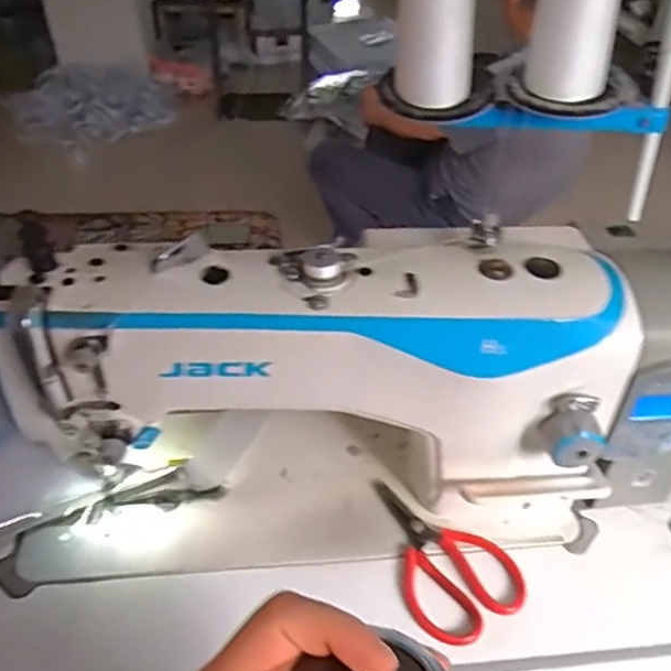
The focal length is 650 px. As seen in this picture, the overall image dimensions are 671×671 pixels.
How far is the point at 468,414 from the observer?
0.482 m

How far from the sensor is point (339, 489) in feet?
1.966

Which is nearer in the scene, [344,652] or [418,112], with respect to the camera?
[344,652]

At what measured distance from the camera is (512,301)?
444 millimetres

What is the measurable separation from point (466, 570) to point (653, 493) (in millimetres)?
182

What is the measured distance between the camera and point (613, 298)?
0.437 m

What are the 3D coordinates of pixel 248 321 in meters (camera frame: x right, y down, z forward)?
(-0.054, -0.009, 0.417)

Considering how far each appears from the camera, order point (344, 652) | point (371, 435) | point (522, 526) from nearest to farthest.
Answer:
point (344, 652) < point (522, 526) < point (371, 435)

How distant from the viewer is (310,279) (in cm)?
43.7

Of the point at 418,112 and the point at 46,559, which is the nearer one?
the point at 46,559

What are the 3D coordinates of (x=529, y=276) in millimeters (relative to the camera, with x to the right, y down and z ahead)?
(138, -42, 452)

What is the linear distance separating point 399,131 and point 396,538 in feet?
4.548

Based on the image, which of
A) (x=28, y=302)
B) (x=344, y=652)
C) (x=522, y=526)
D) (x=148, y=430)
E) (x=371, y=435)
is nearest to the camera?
(x=344, y=652)

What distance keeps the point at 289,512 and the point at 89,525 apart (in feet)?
0.542

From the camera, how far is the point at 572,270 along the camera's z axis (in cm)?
45.3

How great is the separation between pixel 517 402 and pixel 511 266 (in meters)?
0.102

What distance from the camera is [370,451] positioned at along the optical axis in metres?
0.628

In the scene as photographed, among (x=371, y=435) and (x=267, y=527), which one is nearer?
(x=267, y=527)

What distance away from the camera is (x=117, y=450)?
0.473 metres

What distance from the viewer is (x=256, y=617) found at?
23.0 centimetres

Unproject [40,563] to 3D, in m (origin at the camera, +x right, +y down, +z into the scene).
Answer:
(-0.235, 0.183, 0.537)

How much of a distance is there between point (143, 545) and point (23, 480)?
0.374 feet

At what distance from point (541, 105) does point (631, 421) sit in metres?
0.343
